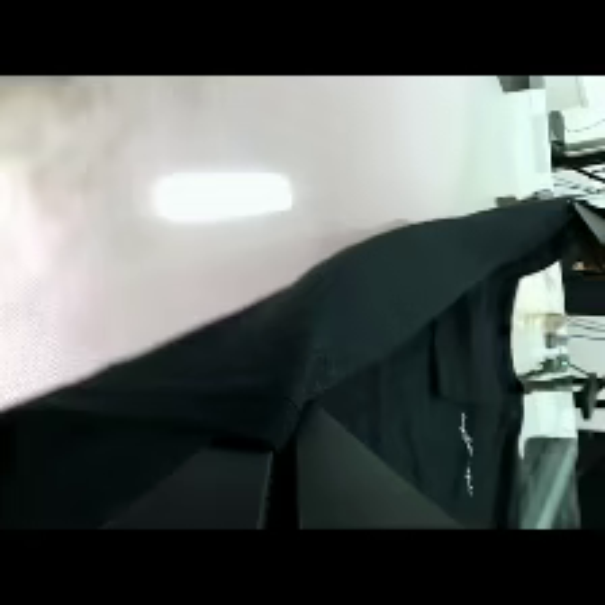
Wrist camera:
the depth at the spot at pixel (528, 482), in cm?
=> Around 86.8 cm
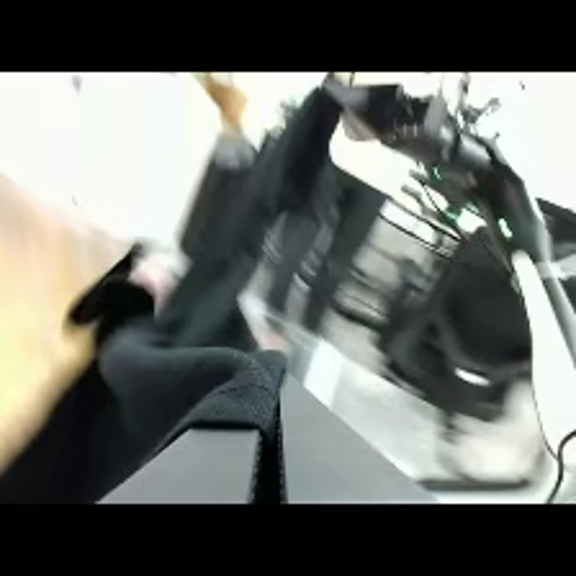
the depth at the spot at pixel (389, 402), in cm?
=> Around 127.7 cm
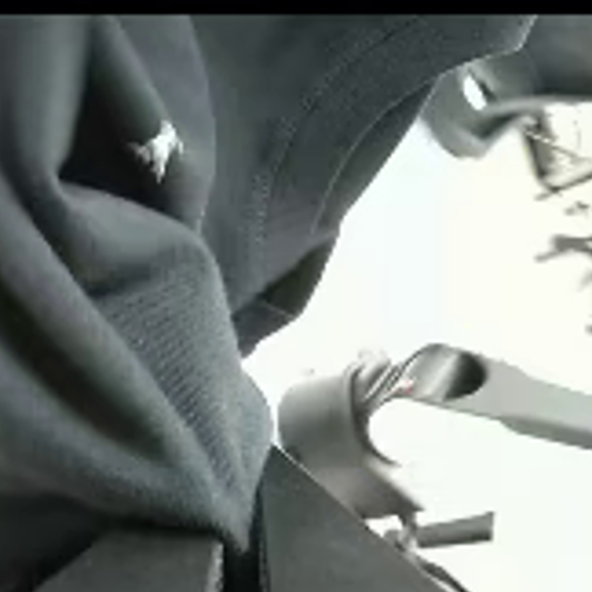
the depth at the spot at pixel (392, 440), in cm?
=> Around 67.4 cm
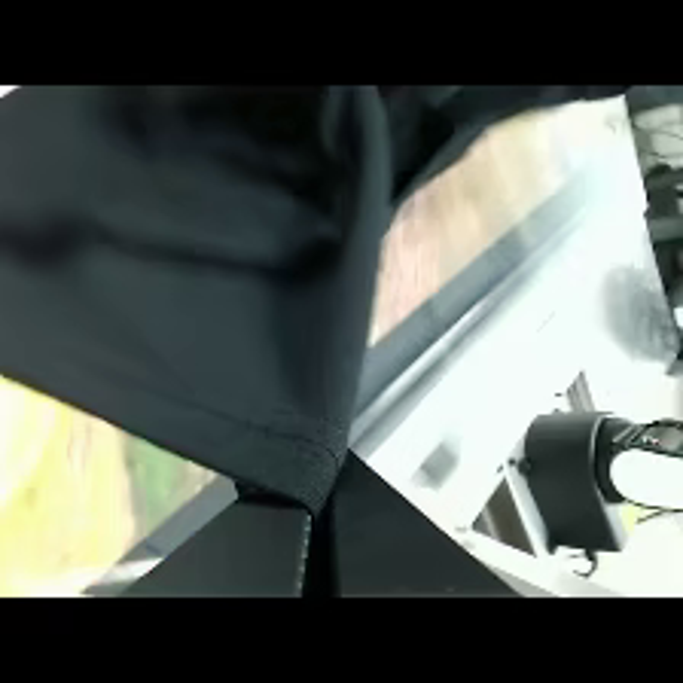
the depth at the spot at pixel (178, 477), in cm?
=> Around 49.1 cm
